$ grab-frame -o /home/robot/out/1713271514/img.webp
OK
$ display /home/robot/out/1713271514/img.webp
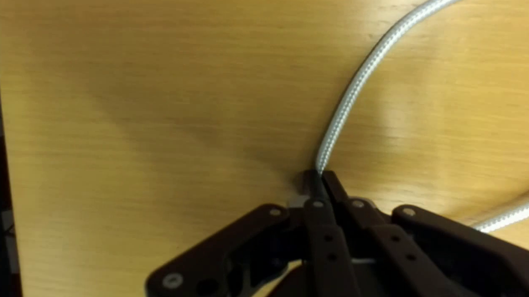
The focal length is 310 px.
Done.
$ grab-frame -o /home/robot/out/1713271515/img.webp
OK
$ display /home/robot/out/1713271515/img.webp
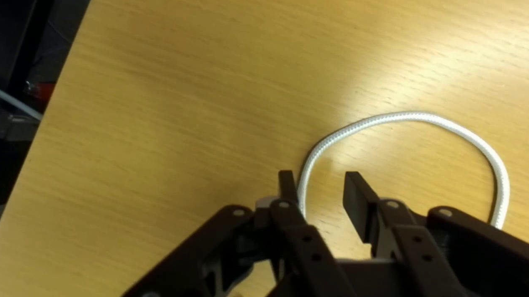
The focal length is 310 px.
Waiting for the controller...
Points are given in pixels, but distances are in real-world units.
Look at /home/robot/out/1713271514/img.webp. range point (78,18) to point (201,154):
10 cm
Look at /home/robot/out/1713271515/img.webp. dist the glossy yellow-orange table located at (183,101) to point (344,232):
14 cm
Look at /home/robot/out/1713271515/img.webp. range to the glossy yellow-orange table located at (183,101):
22 cm
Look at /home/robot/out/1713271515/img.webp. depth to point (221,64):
21 cm
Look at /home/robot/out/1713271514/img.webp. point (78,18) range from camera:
17 cm
